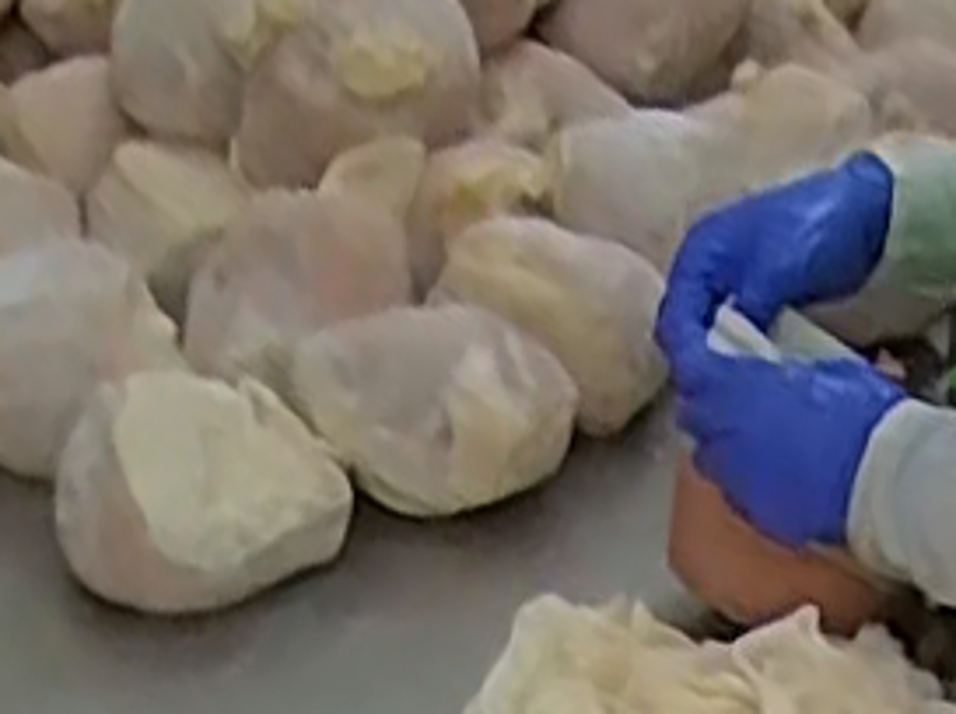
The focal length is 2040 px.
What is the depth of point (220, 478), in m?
0.939
